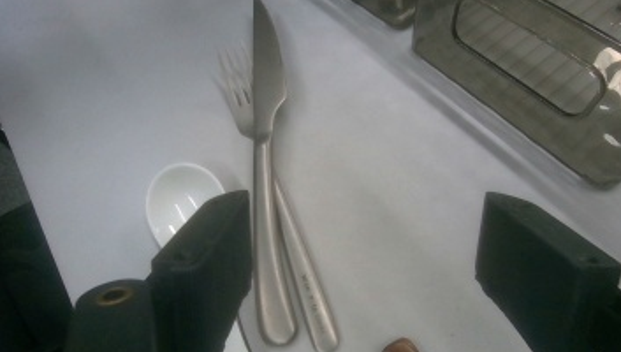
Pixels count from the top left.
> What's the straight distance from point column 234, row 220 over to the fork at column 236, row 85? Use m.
I get 0.195 meters.
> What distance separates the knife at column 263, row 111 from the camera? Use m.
Somewhere near 0.232 meters.
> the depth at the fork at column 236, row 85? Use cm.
Estimated at 26.5 centimeters.
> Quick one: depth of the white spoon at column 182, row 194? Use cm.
Maybe 20.8 centimeters.
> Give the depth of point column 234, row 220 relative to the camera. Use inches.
It's roughly 3.4 inches from the lens.
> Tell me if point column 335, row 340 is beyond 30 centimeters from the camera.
No
